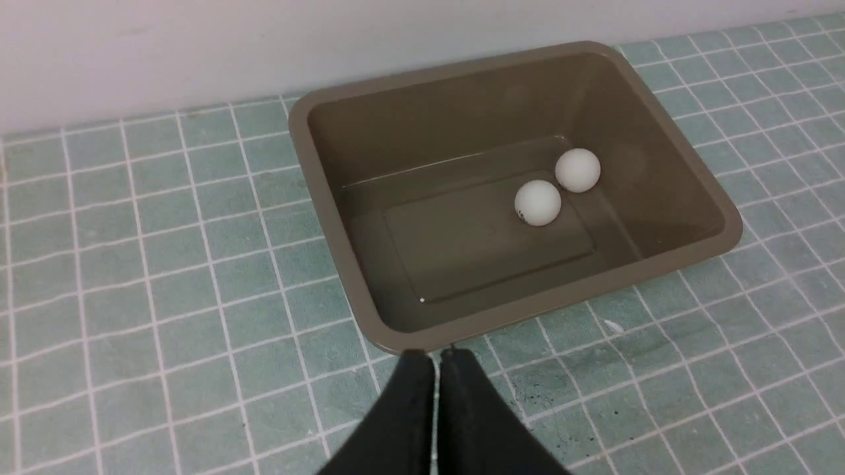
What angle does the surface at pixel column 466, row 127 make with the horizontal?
85 degrees.
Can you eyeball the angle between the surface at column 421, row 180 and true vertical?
88 degrees.
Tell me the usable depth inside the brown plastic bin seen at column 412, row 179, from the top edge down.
101mm.
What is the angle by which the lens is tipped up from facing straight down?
34 degrees.
